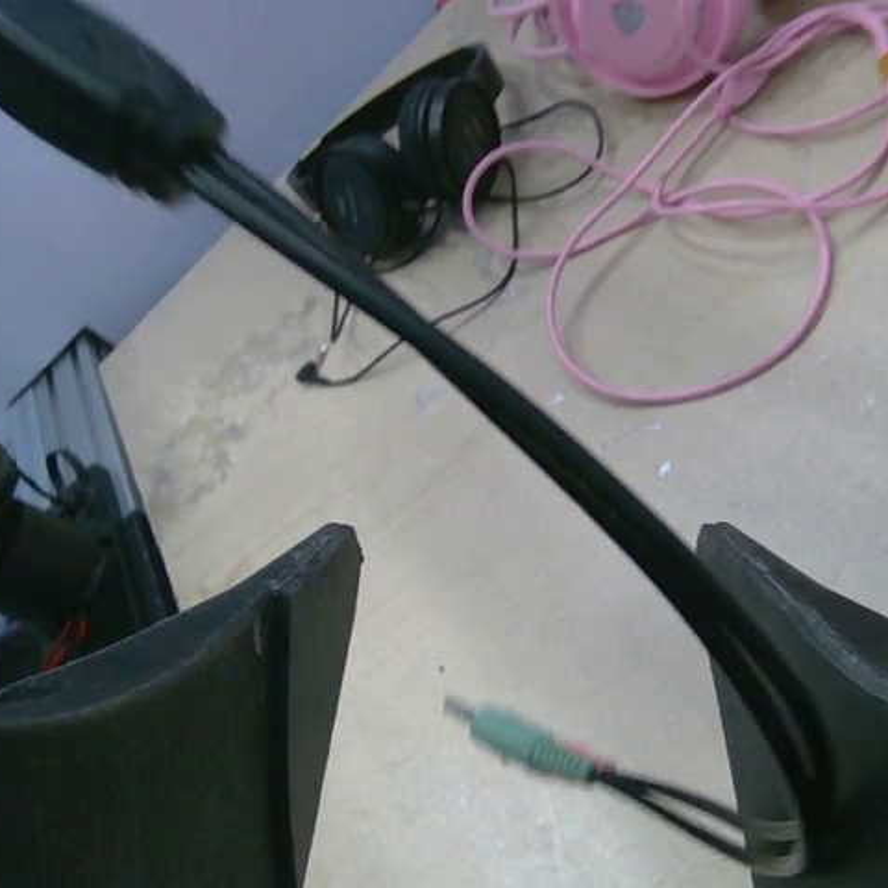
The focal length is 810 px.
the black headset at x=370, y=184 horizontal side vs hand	Left.
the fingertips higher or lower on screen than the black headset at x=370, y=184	Lower.
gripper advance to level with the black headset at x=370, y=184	12.9 in.
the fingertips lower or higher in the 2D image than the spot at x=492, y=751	Higher.
